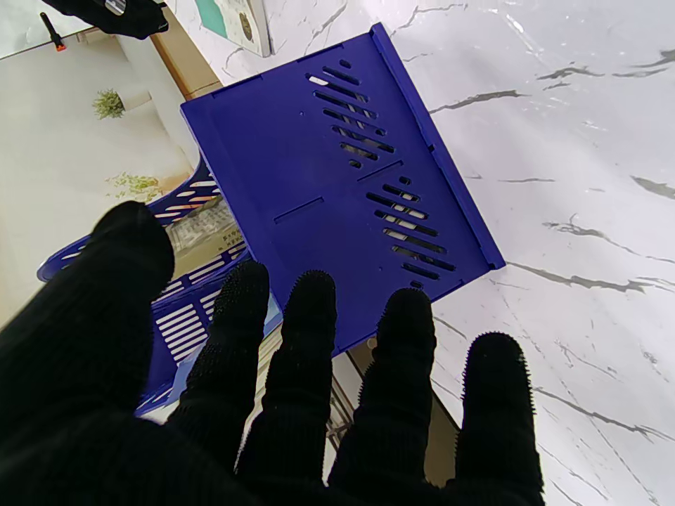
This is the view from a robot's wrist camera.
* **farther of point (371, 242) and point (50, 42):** point (50, 42)
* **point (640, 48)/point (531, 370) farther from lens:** point (531, 370)
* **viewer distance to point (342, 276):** 210 millimetres
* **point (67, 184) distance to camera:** 707 millimetres
